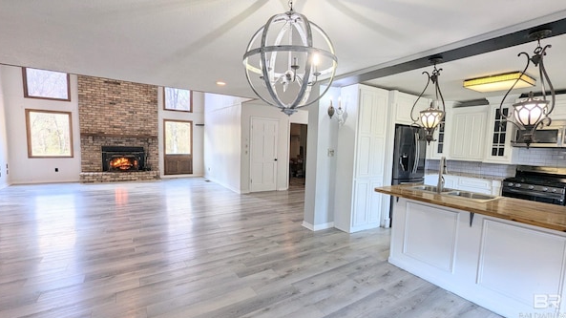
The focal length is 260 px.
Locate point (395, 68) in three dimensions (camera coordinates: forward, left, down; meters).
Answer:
(3.06, -1.33, -1.07)

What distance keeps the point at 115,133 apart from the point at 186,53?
7.24m

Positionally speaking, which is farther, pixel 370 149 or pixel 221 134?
pixel 221 134

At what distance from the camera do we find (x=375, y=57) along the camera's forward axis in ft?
9.63

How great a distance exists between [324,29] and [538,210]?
246 cm

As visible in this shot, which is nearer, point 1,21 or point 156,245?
point 1,21

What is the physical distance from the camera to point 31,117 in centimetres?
778

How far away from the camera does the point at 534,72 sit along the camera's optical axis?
3.06m

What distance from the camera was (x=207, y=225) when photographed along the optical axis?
4397mm

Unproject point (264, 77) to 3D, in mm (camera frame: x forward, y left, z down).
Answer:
(1459, 97, -446)

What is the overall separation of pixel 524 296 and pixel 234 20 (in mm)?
3316

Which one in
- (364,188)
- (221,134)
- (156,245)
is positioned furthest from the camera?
(221,134)

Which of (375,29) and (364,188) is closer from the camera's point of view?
(375,29)

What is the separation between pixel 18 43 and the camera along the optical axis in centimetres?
285

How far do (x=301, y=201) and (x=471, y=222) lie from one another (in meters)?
4.21

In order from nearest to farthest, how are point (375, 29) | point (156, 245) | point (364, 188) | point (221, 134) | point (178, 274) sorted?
1. point (375, 29)
2. point (178, 274)
3. point (156, 245)
4. point (364, 188)
5. point (221, 134)

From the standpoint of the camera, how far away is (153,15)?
2161 millimetres

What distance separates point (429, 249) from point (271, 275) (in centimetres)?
172

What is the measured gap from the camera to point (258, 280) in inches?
107

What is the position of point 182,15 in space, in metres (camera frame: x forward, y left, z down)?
(2.14, 0.79, -1.14)

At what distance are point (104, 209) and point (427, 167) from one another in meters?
6.89

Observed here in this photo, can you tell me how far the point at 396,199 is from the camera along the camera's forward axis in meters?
3.08

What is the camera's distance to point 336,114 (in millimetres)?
4241
